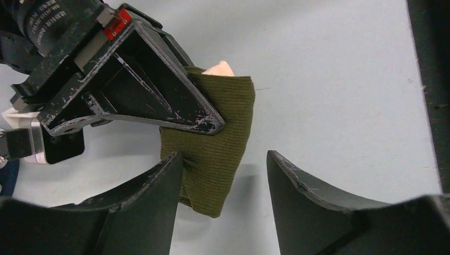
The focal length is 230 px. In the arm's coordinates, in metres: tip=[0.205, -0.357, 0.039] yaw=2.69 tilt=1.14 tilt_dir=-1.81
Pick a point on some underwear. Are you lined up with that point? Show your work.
Underwear: pixel (223, 132)
Where the gripper would land if lowered vertically: (224, 157)
Error right in the image: about 0.003 m
Error up in the image: about 0.015 m
Image right, in the arm's axes = (cos(yaw), sin(yaw)) = (cos(2.69), sin(2.69)) = (-0.900, 0.436)
Image up, in the arm's axes = (-sin(yaw), cos(yaw)) = (-0.436, -0.900)
Move = error right * image right + error up * image up = 0.003 * (-0.900, 0.436) + 0.015 * (-0.436, -0.900) = (-0.009, -0.012) m
Target = tip + move = (0.205, -0.357) + (-0.009, -0.012) = (0.196, -0.369) m
Distance to move = sqrt((-0.009)^2 + (-0.012)^2) = 0.015 m
Lined up (within 0.02 m)? 0.015 < 0.02, so yes
